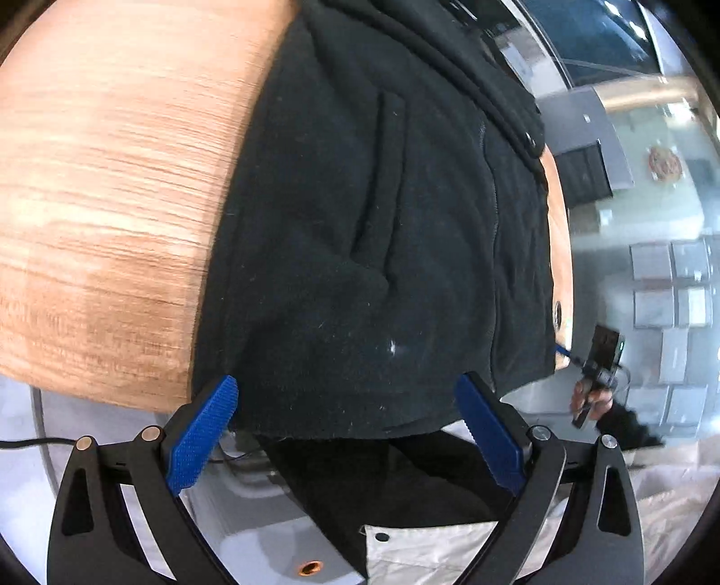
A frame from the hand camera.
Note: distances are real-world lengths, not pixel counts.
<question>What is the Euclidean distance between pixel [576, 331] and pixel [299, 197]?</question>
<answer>1979 mm</answer>
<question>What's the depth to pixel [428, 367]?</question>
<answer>201 mm</answer>
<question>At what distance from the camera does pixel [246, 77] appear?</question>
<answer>129 mm</answer>
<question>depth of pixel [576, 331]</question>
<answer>1375 mm</answer>
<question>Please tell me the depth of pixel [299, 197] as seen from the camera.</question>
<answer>146 mm</answer>
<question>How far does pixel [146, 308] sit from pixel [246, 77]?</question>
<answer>151 mm</answer>
